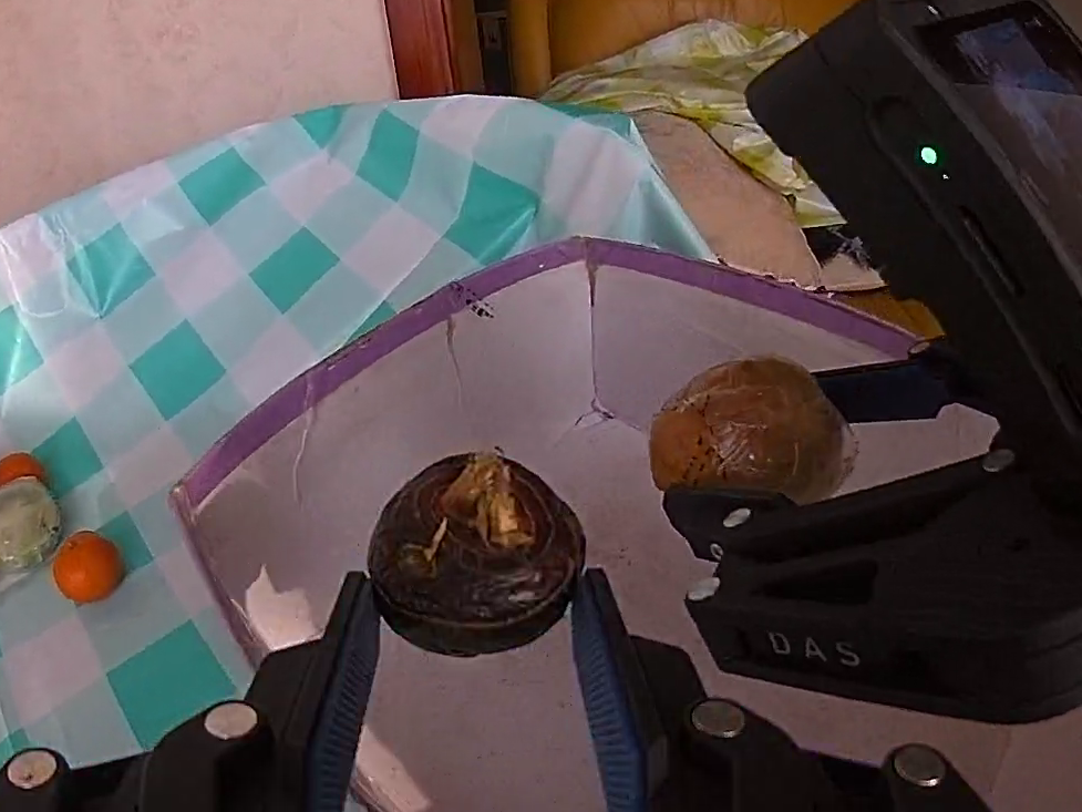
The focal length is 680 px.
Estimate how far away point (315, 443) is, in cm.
27.0
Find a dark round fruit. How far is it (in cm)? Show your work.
Location: (478, 597)
Edge pixels: (402, 489), (544, 632)
Size in pixels = sqrt((544 - 402)^2 + (632 - 489)^2) = 202 px
Real size: about 3.6 cm
Depth = focal length * real size / size in pixels = 680 * 3.6 / 202 = 12.1 cm
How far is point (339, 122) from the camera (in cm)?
50.7
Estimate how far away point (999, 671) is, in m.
0.067
